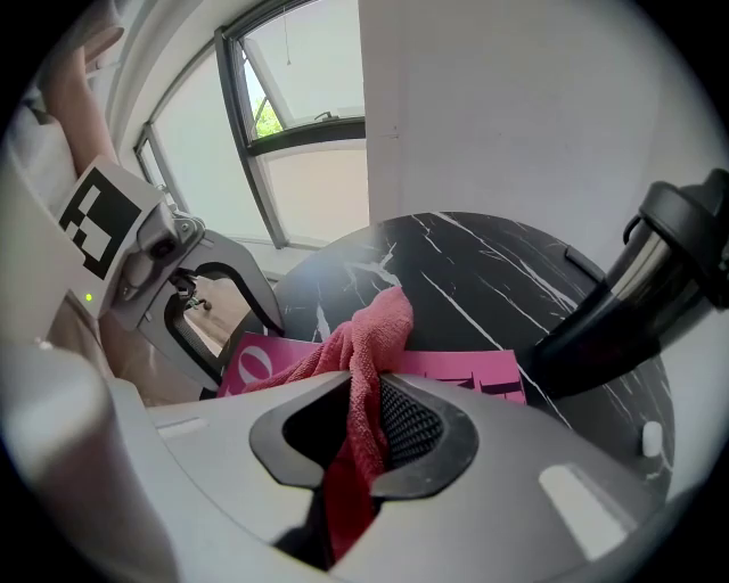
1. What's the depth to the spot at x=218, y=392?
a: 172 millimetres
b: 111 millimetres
b
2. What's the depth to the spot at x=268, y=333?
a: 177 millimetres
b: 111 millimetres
a
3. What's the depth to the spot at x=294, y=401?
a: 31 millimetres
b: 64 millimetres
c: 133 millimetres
b
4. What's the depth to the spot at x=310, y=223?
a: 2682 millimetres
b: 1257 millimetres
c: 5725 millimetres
b
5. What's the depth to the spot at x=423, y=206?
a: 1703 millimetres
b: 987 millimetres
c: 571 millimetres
c
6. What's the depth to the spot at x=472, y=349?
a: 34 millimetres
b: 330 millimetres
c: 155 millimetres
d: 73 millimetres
c
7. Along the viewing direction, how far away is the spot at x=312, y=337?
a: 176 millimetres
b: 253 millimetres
a
